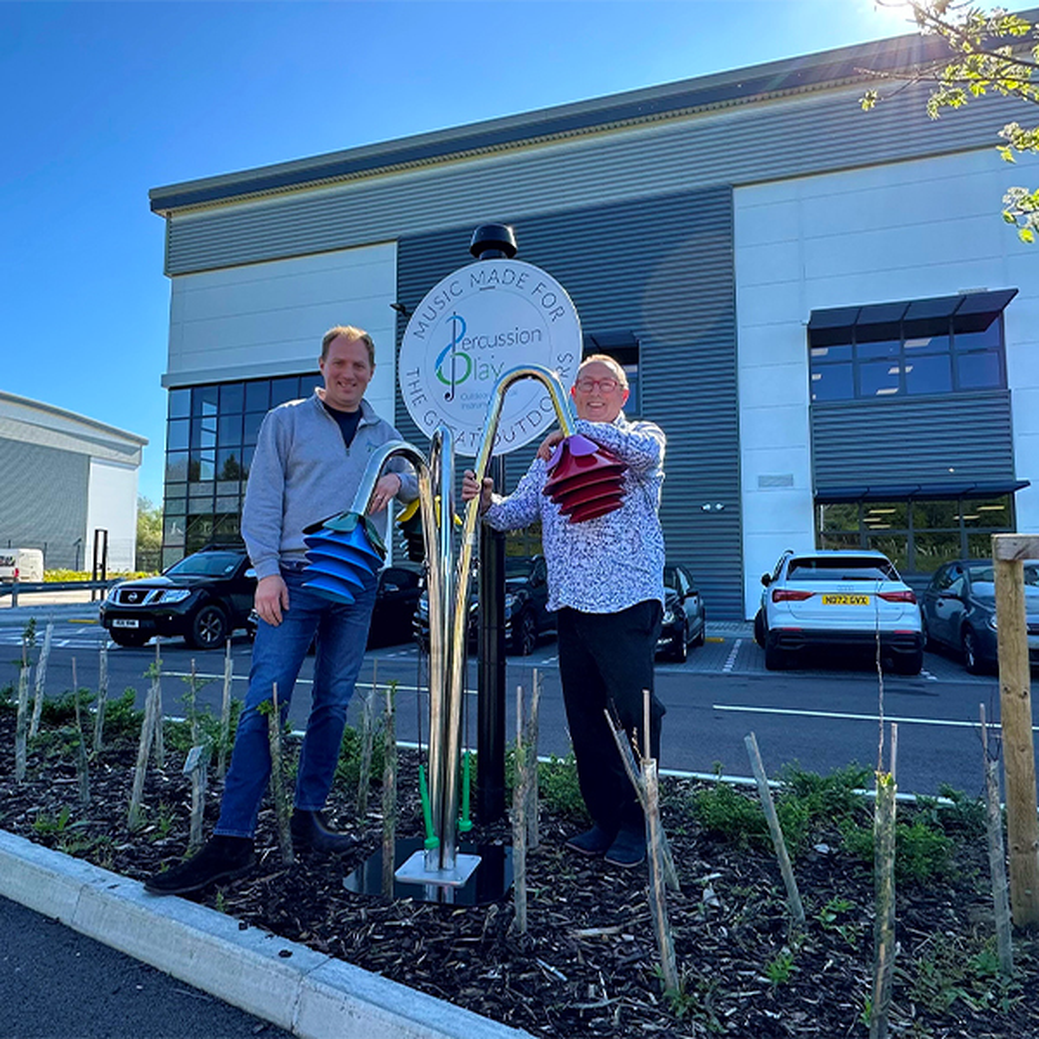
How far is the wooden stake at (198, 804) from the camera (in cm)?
267.4
